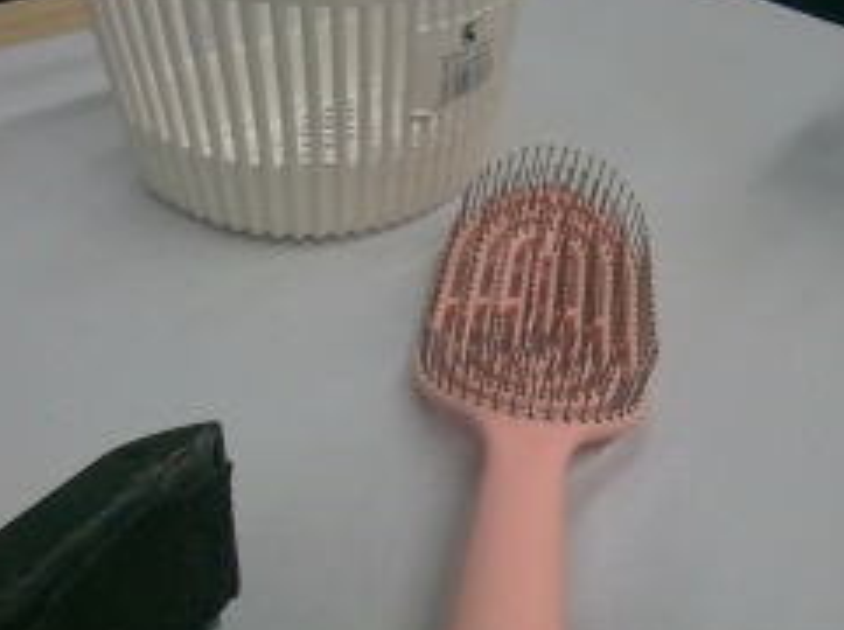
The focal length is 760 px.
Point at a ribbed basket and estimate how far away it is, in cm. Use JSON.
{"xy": [309, 89], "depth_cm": 22.8}
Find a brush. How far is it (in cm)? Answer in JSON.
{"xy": [537, 348], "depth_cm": 23.7}
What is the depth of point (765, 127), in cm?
40.5
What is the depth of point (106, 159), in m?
0.293
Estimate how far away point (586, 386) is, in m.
0.224
